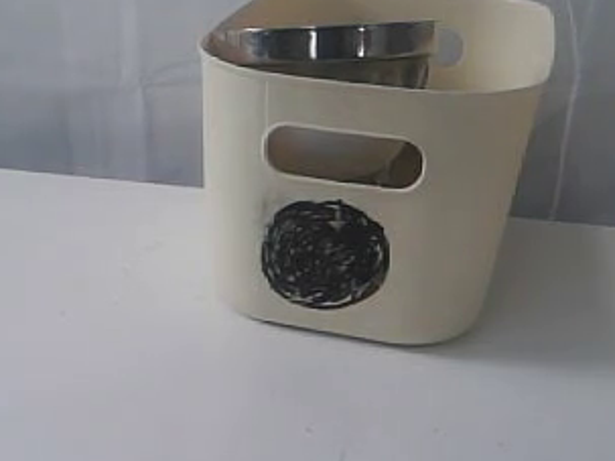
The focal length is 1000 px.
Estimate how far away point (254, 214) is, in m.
0.511
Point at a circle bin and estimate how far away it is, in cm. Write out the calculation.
Position in the image: (374, 191)
Edge pixels: (201, 148), (519, 174)
Apparent size = sqrt((519 - 201)^2 + (174 - 148)^2) = 319 px
True size: about 15.7 cm
Distance = focal length * true size / apparent size = 1000 * 15.7 / 319 = 49.2 cm
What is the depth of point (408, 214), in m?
0.485
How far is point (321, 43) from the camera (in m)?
0.506
